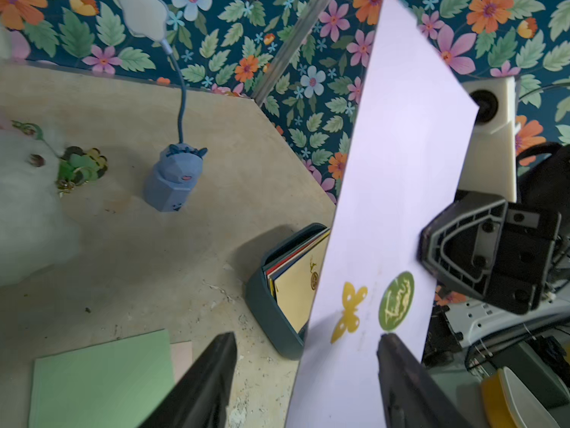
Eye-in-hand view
Relative to the jaws, the side-to-side position of the green envelope at [99, 379] is 0.203 meters to the left.
In the pointing direction, the distance still to close between the jaws and the teal storage box at [269, 318] is 0.190 meters.
In the photo, the teal storage box at [269, 318] is found to the left of the gripper.
The approach depth from the fingertips to the small blue toy at [174, 180] is about 0.276 meters.
Laterally, the small blue toy at [174, 180] lies away from the gripper tips by 0.194 meters to the left.
Aligning the fingers with the green envelope at [99, 379], as seen in the wrist camera, takes a vertical move of 0.166 meters down.
The green envelope at [99, 379] appears at a camera distance of 0.244 meters.
